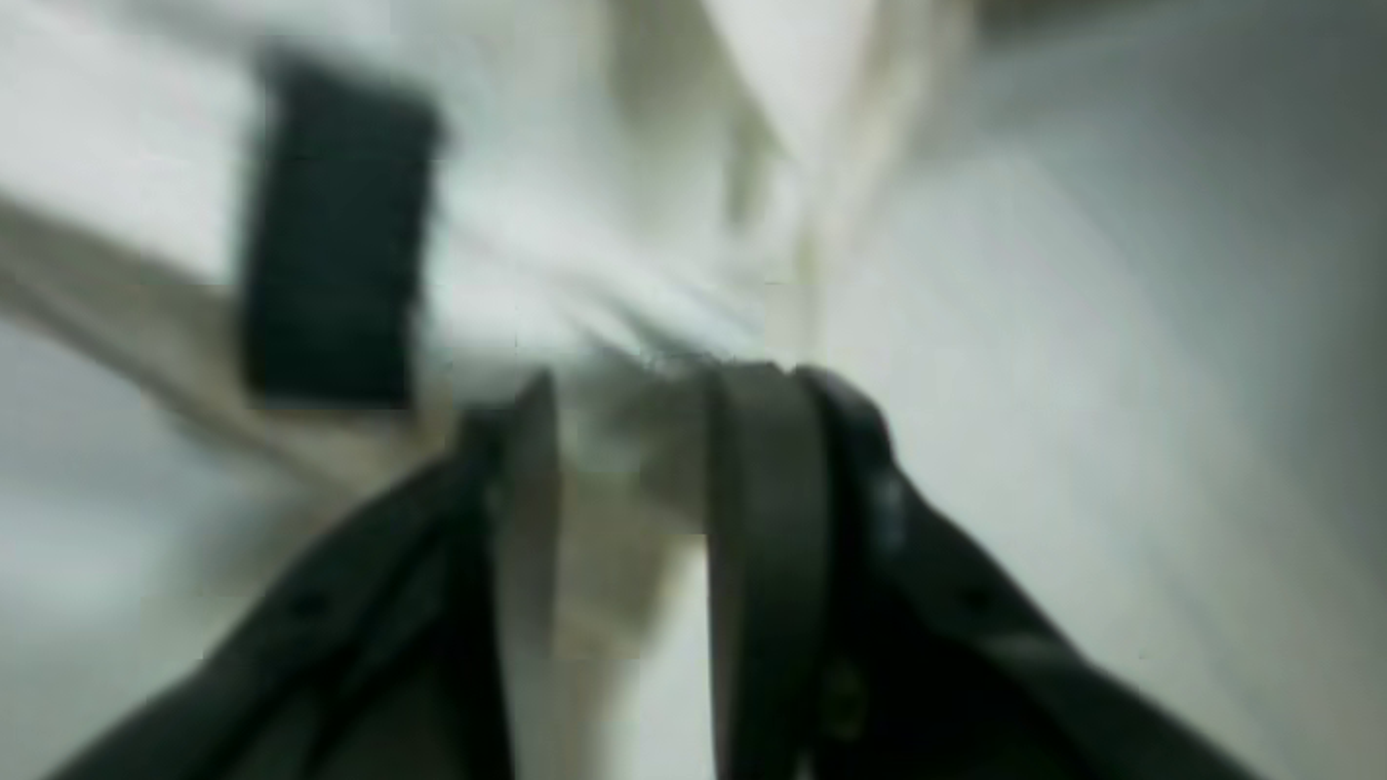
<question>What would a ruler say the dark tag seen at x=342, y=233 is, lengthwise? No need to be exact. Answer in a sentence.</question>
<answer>In the real world, the longest dimension of the dark tag seen at x=342, y=233 is about 39 mm.</answer>
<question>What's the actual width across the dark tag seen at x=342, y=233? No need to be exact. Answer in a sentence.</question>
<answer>The dark tag seen at x=342, y=233 is roughly 21 mm across.</answer>
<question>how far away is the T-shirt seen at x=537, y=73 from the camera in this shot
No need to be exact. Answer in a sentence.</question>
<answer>The depth at the T-shirt seen at x=537, y=73 is 124 mm.</answer>
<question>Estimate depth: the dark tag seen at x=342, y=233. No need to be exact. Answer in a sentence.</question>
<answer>The picture puts the dark tag seen at x=342, y=233 at a depth of 121 mm.</answer>
